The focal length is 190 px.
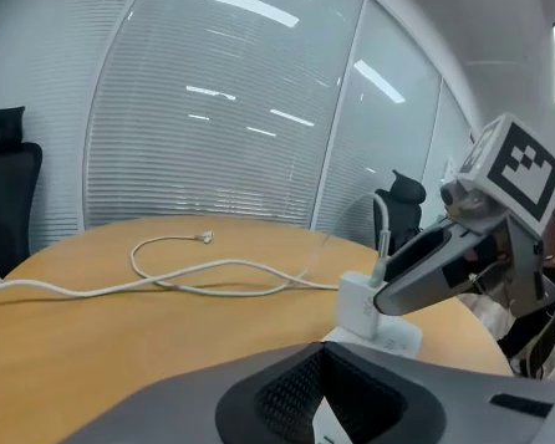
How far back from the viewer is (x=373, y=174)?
43.67 inches

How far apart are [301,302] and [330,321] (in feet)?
0.176

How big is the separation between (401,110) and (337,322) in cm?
149.6

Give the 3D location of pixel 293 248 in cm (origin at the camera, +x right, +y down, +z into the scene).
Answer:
(4.3, 7.4, 53.1)

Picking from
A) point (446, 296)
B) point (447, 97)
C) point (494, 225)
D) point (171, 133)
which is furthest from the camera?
point (447, 97)

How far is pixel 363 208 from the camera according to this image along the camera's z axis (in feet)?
3.758

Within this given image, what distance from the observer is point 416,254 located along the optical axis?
6.50 inches

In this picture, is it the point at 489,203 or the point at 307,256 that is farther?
the point at 307,256

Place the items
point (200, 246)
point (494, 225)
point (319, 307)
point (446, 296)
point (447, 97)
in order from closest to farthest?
point (494, 225) → point (446, 296) → point (319, 307) → point (200, 246) → point (447, 97)

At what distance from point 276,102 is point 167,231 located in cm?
69.7

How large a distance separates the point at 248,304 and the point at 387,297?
0.587 feet

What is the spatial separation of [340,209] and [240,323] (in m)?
0.988

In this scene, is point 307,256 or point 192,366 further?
point 307,256

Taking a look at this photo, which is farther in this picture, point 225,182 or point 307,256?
point 225,182

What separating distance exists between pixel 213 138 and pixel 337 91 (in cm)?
67.4

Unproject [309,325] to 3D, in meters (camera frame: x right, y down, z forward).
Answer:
(0.035, 0.125, 0.203)

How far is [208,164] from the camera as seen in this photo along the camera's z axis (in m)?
0.786

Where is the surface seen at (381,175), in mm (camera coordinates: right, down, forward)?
(680, -333, 1136)

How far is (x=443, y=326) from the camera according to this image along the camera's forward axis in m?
0.189

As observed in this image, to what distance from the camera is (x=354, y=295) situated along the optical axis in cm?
16.0

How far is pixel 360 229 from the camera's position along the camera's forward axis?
1.179 meters

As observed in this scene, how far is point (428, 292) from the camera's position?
0.104 m

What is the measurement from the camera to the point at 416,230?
92.2 cm
